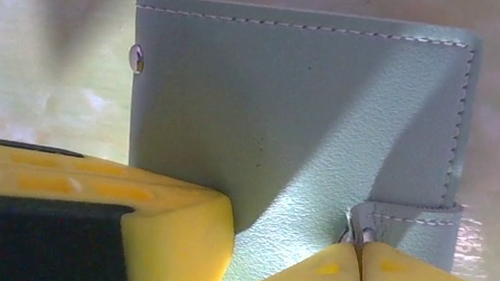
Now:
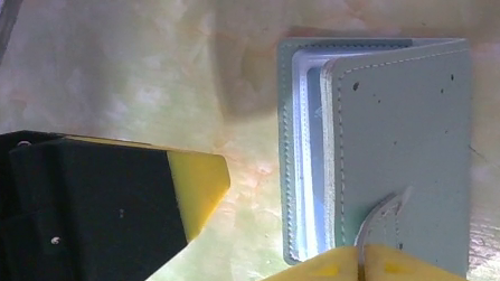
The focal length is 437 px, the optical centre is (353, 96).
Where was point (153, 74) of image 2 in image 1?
out of view
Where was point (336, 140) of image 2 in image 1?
moved
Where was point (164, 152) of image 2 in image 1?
moved
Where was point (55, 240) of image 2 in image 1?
out of view
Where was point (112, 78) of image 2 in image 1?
out of view
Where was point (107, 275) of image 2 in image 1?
moved
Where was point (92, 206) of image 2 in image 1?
out of view
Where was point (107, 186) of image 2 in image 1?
out of view
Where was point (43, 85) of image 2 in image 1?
out of view
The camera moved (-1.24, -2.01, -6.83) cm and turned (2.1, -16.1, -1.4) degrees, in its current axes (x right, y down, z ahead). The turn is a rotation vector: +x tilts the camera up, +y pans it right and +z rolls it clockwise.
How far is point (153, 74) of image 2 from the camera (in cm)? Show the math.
Same point in image 1: out of view, so can't triangulate
Depth by eye ≈ 21.8 cm
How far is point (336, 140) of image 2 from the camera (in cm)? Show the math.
Same point in image 1: it moved, so can't triangulate
Depth by eye ≈ 10.2 cm
